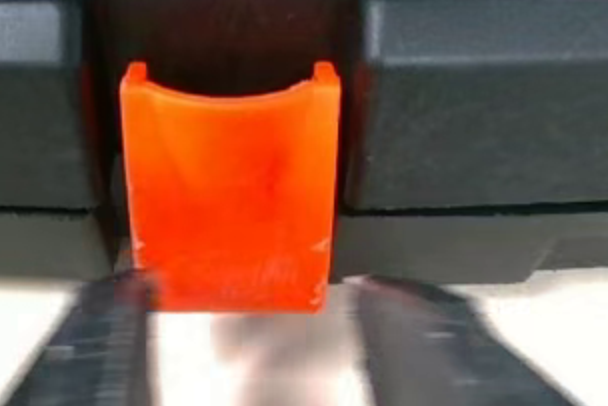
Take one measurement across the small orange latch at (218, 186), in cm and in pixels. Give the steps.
Physical span ≈ 2.8 cm
Edges: (125, 186), (337, 186)
Apparent span = 337 - 125 = 212 px
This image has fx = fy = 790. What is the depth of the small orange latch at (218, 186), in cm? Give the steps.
Distance = focal length × physical span / apparent span = 790 × 2.8 / 212 = 10.4 cm
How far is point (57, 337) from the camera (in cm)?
8.4
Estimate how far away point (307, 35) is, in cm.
9.9
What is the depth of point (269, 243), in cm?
10.9
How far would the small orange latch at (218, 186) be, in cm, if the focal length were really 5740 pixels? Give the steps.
Distance = focal length × physical span / apparent span = 5740 × 2.8 / 212 = 75.8 cm
